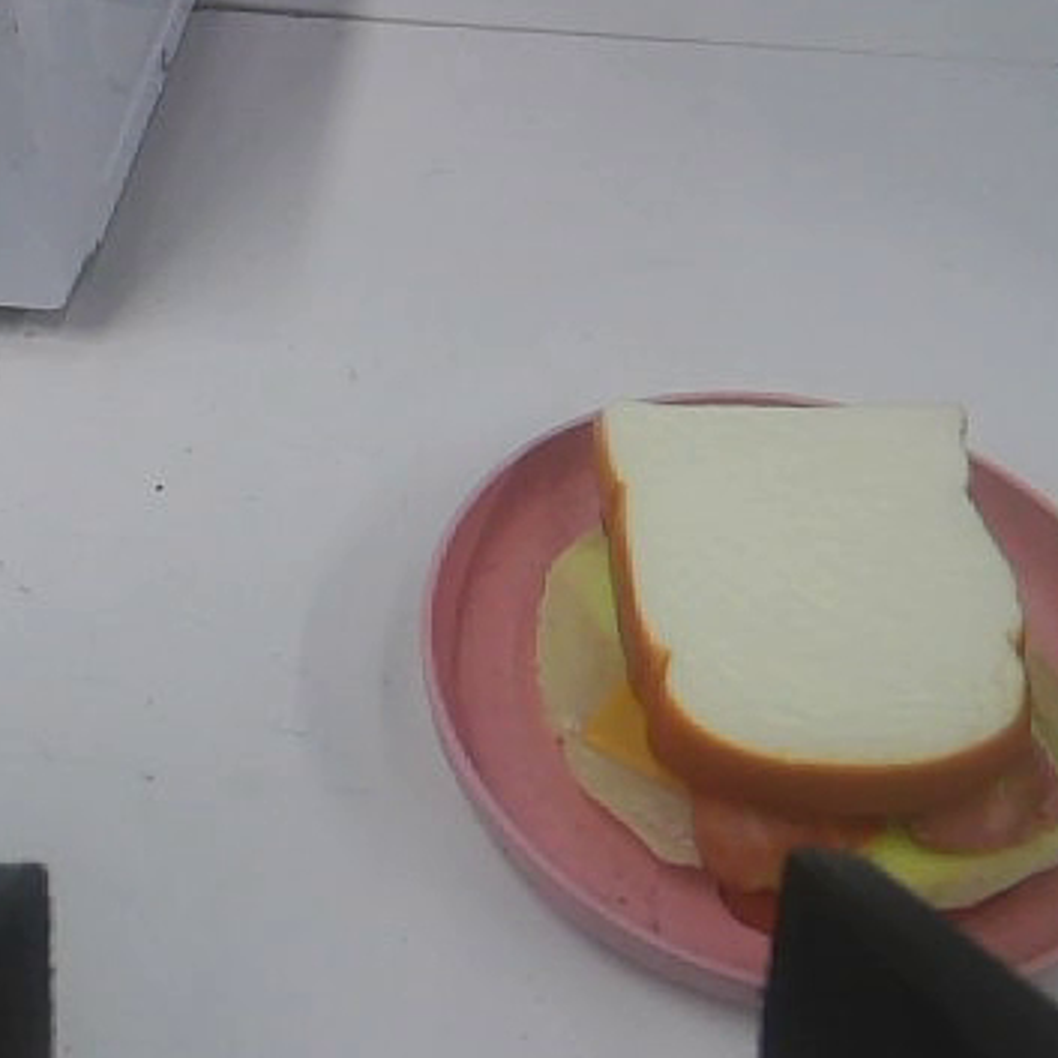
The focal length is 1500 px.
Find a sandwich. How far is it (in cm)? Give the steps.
Location: (783, 654)
Opposite edges: (541, 673), (1022, 638)
Size in pixels = √((1022 − 541)² + (673 − 638)²) = 482 px
Real size ≈ 12.8 cm
Distance = focal length × real size ÷ size in pixels = 1500 × 12.8 ÷ 482 = 39.8 cm
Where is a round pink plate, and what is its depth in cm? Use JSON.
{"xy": [651, 909], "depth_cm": 39.1}
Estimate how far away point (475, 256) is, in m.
0.582
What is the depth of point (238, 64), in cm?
66.6
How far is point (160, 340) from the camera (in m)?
0.542
